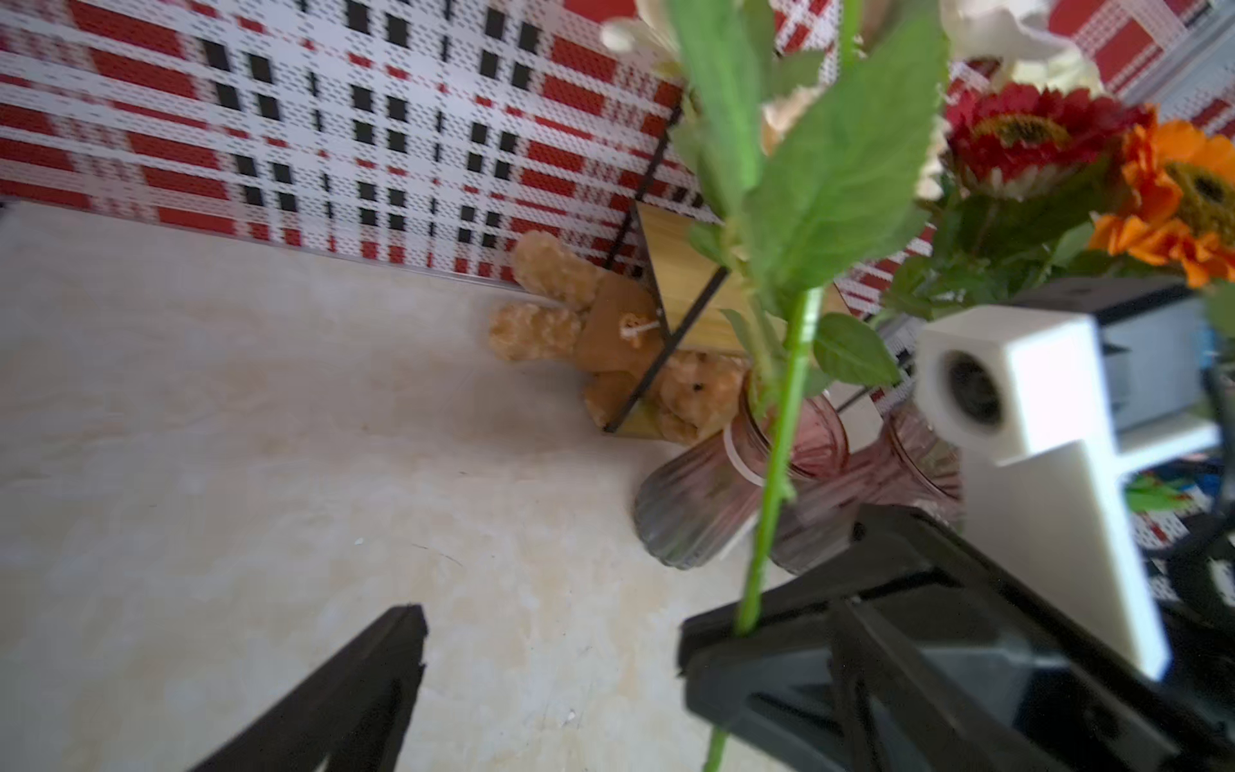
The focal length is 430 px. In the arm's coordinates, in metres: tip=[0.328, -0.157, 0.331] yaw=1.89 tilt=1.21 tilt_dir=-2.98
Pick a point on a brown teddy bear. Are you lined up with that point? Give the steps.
Brown teddy bear: at (602, 333)
Where the gripper would land if it went straight down: (455, 733)
Gap right in the picture ≈ 0.070 m
Gap up in the picture ≈ 0.336 m
Picture right, in the arm's axes = (cos(yaw), sin(yaw)) = (cos(1.89), sin(1.89)) = (-0.314, 0.949)
Picture up, in the arm's axes = (-sin(yaw), cos(yaw)) = (-0.949, -0.314)
Move = gap right · picture right + gap up · picture up = 0.070 · (-0.314, 0.949) + 0.336 · (-0.949, -0.314) = (-0.341, -0.039) m
Goal = tip + move = (0.328, -0.157) + (-0.341, -0.039) = (-0.013, -0.196) m
Length of the move = √((-0.341)² + (-0.039)²) = 0.343 m
Lined up (within 0.02 m)? 0.343 ≥ 0.02, so no
